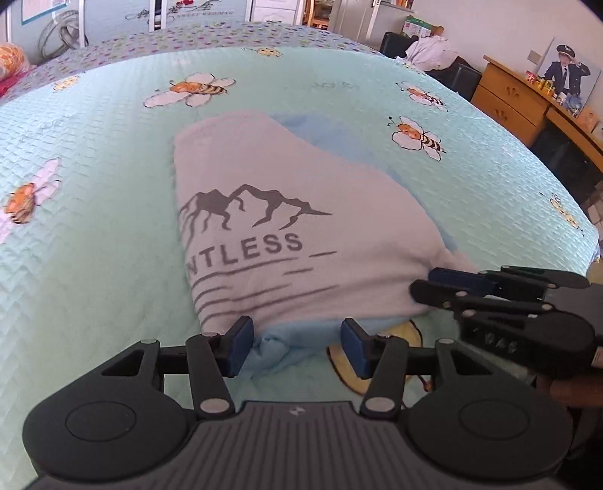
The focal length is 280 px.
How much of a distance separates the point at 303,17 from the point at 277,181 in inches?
188.39

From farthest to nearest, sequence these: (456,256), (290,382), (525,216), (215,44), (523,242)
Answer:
(215,44)
(525,216)
(523,242)
(456,256)
(290,382)

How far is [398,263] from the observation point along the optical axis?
19.8 cm

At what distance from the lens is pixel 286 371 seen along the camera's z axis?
159 millimetres

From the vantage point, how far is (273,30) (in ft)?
3.12

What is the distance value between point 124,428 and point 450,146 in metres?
0.53

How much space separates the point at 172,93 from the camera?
381 mm

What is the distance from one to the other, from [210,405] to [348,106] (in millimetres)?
485

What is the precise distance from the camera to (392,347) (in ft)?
0.30

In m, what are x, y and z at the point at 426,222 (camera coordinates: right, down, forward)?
(0.112, -0.030, 0.225)

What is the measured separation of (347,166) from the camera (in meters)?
0.26

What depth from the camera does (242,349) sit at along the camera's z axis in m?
0.12

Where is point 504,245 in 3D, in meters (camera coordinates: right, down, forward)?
(0.248, -0.013, 0.269)

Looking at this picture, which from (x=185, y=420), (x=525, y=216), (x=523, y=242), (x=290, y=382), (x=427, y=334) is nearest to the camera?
(x=185, y=420)

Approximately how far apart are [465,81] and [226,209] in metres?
1.57

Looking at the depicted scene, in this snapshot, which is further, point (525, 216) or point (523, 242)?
point (525, 216)

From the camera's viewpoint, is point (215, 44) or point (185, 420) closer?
point (185, 420)

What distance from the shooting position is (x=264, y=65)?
0.53 m

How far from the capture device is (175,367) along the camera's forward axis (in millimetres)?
89

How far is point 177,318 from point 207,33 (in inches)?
46.28

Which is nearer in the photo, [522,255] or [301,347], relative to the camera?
[301,347]

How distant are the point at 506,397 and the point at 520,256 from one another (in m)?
0.31

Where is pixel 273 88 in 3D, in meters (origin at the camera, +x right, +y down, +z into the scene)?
(-0.040, -0.299, 0.435)
